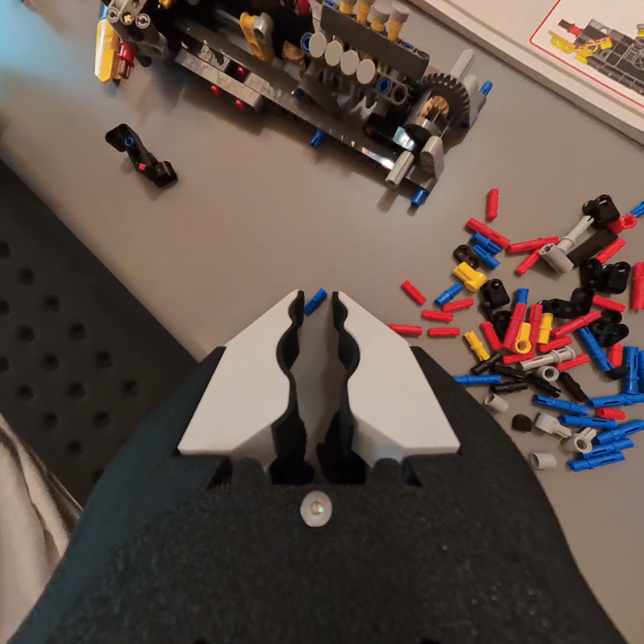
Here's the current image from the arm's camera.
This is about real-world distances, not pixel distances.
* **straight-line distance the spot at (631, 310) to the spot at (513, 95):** 5 inches
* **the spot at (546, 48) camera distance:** 6 inches
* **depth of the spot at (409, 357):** 4 inches
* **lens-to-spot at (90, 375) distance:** 6 inches
